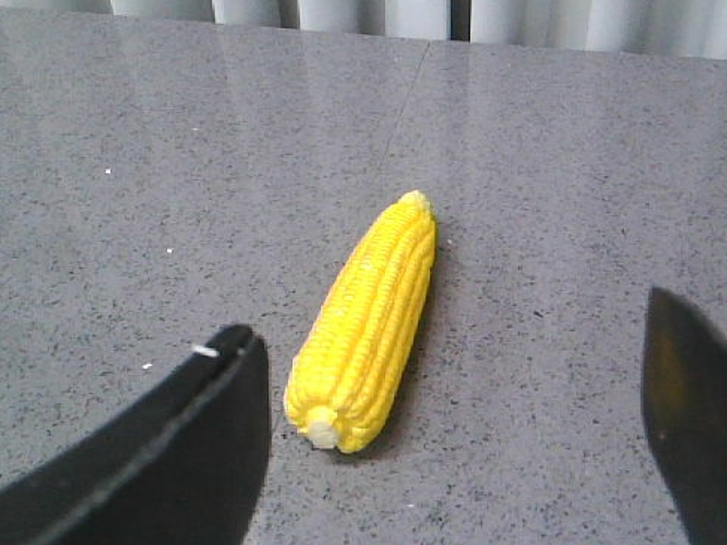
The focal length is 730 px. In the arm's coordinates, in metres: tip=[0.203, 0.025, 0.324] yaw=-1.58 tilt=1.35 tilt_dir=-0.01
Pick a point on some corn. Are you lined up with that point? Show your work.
Corn: pixel (364, 324)
Spot straight below the gripper: below the image
Error right in the image ≈ -0.049 m
Error up in the image ≈ 0.174 m
Image right, in the arm's axes = (cos(yaw), sin(yaw)) = (cos(-1.58), sin(-1.58)) = (-0.009, -1.000)
Image up, in the arm's axes = (-sin(yaw), cos(yaw)) = (1.000, -0.009)
Move = error right × image right + error up × image up = -0.049 × (-0.009, -1.000) + 0.174 × (1.000, -0.009) = (0.174, 0.047) m
Target = tip + move = (0.203, 0.025) + (0.174, 0.047) = (0.377, 0.072) m
Length of the move = √(0.174² + 0.047²) = 0.180 m
Lined up (within 0.02 m)? 0.180 ≥ 0.02, so no
